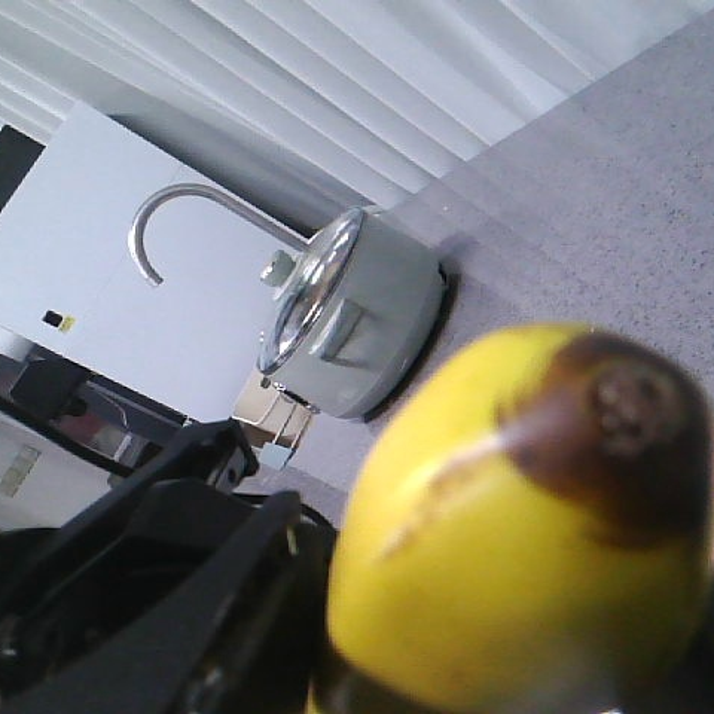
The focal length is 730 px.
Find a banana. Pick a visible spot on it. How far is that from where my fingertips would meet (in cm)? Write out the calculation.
Where the fingertips would meet: pixel (455, 540), depth ~ 11.7 cm
Banana: pixel (522, 565), depth ~ 6.3 cm
Ahead = object depth - fingertip depth = 6.3 - 11.7 = -5.4 cm
Right of the fingertips ~ 0.4 cm
Down from the fingertips ~ -1.3 cm
Straight-line distance = sqrt(ahead**2 + right**2 + down**2) = sqrt((-5.4)**2 + 0.4**2 + (-1.3)**2) = 5.6 cm
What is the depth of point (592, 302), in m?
0.584
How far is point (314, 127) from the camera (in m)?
1.208
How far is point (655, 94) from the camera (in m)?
0.686
